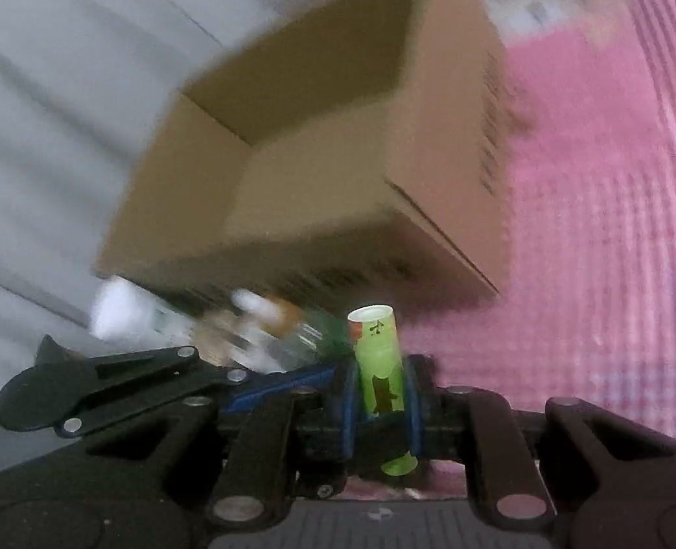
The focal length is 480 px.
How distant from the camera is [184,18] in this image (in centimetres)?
131.3

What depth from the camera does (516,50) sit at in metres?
0.320

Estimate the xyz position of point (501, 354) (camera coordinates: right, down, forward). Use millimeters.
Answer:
(82, 42, 234)

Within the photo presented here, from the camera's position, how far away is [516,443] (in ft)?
0.245

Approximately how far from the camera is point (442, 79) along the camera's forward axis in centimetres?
21.8

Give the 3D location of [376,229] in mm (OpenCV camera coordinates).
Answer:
(15, -18, 193)

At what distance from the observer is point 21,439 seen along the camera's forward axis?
0.128 m

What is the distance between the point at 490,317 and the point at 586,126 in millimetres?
131

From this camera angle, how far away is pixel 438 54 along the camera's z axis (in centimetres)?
21.8

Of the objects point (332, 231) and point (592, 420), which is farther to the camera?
point (332, 231)

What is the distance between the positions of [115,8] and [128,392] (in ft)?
4.568

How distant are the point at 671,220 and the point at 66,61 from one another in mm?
1374

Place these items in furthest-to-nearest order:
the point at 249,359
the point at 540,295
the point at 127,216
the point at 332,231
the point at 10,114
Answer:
1. the point at 10,114
2. the point at 127,216
3. the point at 249,359
4. the point at 540,295
5. the point at 332,231

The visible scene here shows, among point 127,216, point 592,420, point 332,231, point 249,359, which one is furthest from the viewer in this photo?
point 127,216

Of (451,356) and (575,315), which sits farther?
(451,356)

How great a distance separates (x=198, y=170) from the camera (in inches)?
17.79

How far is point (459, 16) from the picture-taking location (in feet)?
0.816

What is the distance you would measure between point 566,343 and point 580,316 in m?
0.015

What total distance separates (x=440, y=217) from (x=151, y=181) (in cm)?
31.0

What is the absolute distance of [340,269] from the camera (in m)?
0.243

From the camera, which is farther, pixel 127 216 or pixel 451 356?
pixel 127 216

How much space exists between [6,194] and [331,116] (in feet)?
3.283

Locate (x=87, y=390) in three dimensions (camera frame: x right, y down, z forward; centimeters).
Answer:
(-9.0, 4.2, 15.3)
